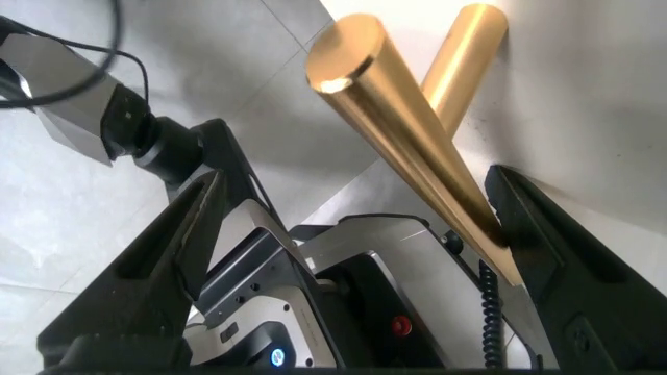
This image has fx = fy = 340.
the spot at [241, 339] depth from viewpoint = 0.365 meters
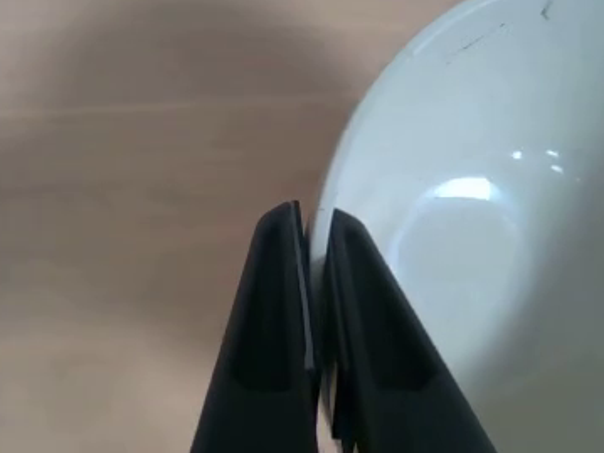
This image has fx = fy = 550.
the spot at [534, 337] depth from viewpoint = 0.192 meters
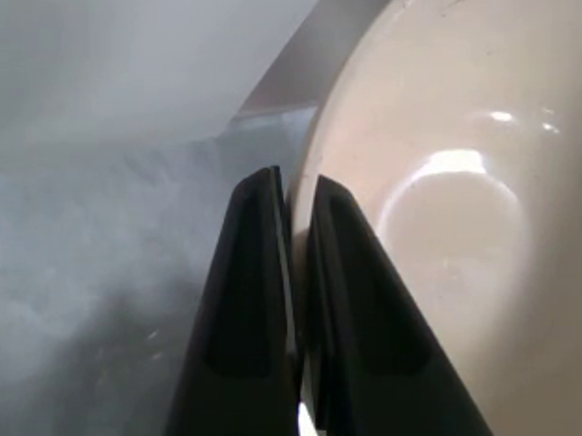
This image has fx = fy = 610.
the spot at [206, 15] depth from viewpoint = 0.384 meters
